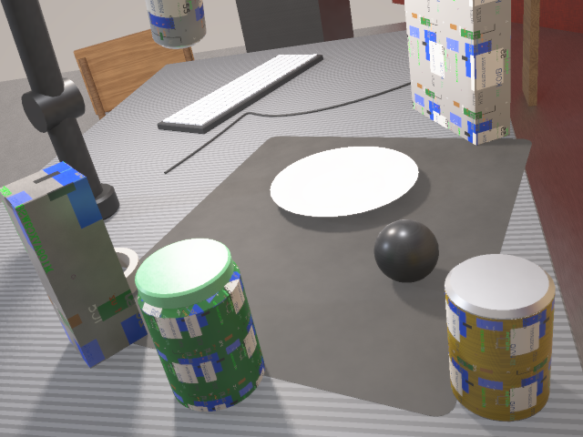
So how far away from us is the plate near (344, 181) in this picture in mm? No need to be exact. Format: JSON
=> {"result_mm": 835}
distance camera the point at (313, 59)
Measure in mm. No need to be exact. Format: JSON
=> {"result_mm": 1370}
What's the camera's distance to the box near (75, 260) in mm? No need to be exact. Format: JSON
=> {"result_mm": 543}
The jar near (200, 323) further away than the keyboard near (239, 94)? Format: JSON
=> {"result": false}
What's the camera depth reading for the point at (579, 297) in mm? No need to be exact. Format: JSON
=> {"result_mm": 1769}
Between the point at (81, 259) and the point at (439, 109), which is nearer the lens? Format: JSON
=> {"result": "point at (81, 259)"}
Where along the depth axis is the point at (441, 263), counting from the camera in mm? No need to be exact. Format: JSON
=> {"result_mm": 640}
